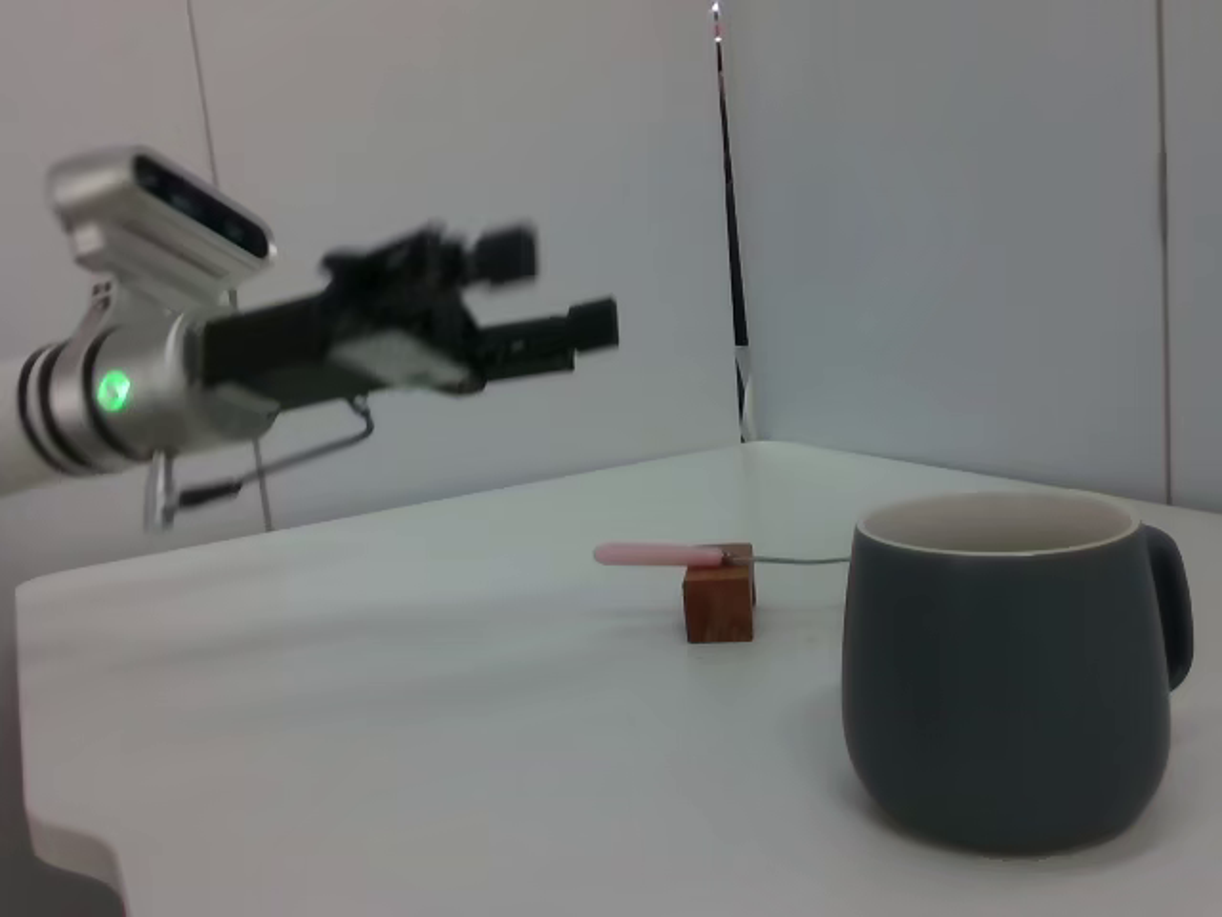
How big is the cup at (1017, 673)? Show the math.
Actual span ≈ 11.1 cm
Opposite edges: (1017, 493), (1017, 853)
Span in the image = 853 - 493 = 360 px
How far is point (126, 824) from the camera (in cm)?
38.8
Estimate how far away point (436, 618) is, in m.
0.584
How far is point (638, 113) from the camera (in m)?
0.914
